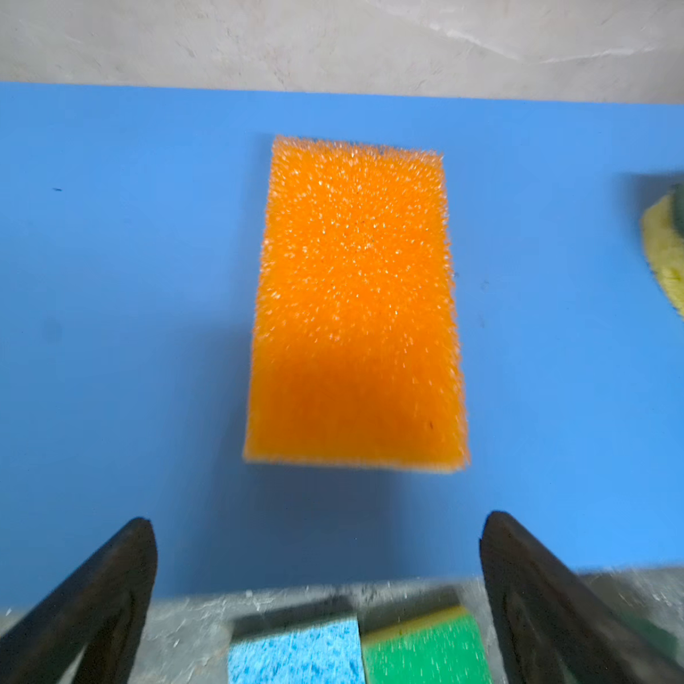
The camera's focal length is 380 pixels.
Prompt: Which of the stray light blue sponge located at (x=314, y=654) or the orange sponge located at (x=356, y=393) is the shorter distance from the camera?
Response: orange sponge

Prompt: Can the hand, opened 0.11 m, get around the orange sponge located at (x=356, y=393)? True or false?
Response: true

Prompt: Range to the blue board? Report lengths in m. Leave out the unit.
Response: 0.152

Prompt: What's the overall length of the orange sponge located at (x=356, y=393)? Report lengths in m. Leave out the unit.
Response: 0.114

